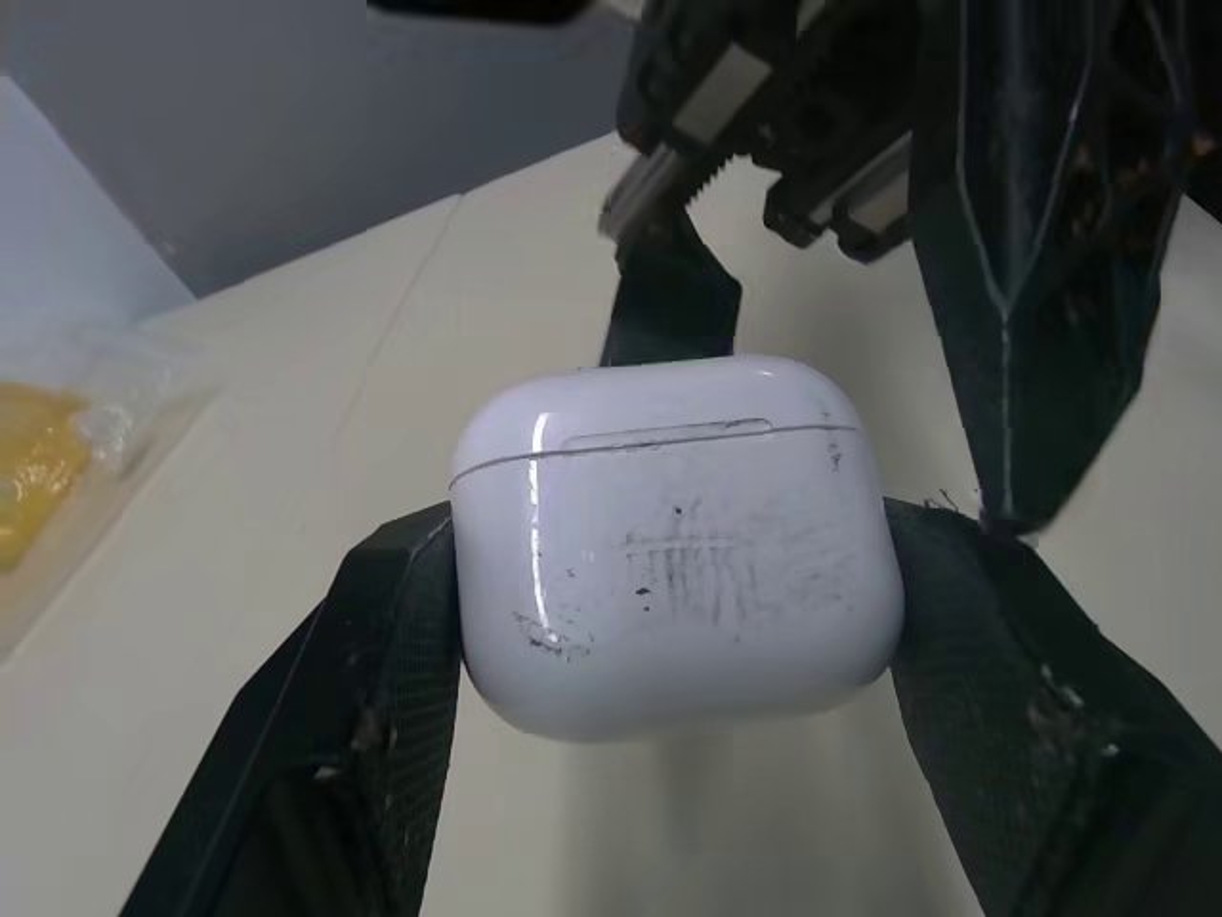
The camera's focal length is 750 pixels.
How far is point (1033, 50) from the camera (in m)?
0.068
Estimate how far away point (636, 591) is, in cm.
8.1
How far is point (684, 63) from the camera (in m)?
0.107
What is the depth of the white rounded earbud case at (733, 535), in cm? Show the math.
Physical span ~ 4.9 cm
Edge pixels: (460, 573), (883, 515)
Span in pixels = sqrt((883 - 460)**2 + (573 - 515)**2) = 427 px
Depth = focal length * physical span / span in pixels = 750 * 4.9 / 427 = 8.6 cm
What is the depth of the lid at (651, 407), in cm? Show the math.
Physical span ~ 4.6 cm
Edge pixels: (467, 429), (835, 386)
Span in pixels = sqrt((835 - 467)**2 + (429 - 386)**2) = 371 px
Depth = focal length * physical span / span in pixels = 750 * 4.6 / 371 = 9.3 cm
